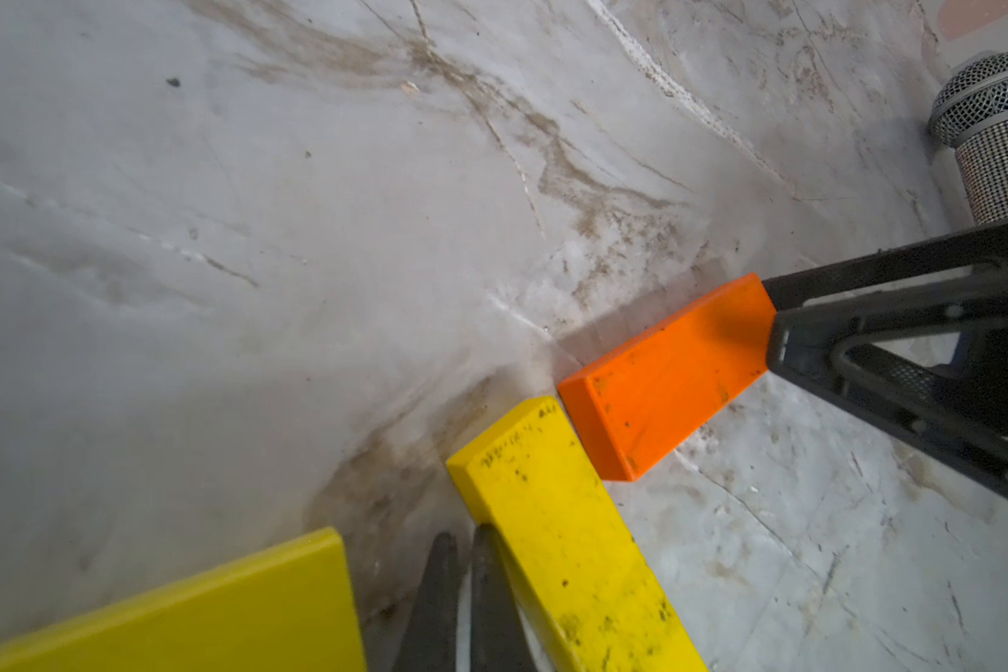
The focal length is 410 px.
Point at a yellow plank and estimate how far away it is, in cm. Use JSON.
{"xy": [600, 612], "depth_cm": 9.2}
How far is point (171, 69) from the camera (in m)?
0.103
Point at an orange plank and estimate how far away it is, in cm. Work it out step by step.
Position in the image: (657, 387)
Endpoints: (650, 328), (706, 421)
Size in pixels = √((706 - 650)² + (421 - 328)²) = 109 px
True size ≈ 3.0 cm
Distance = focal length · true size / size in pixels = 410 · 3.0 / 109 = 11.3 cm
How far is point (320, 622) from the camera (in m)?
0.074
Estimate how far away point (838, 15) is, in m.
0.269
